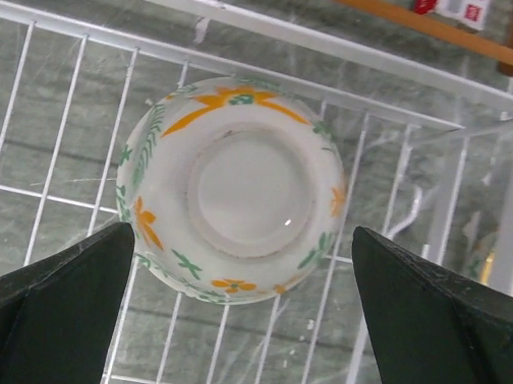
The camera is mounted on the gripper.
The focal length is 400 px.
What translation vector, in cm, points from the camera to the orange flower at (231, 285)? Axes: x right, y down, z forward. [-0.6, 4.2, 17.2]
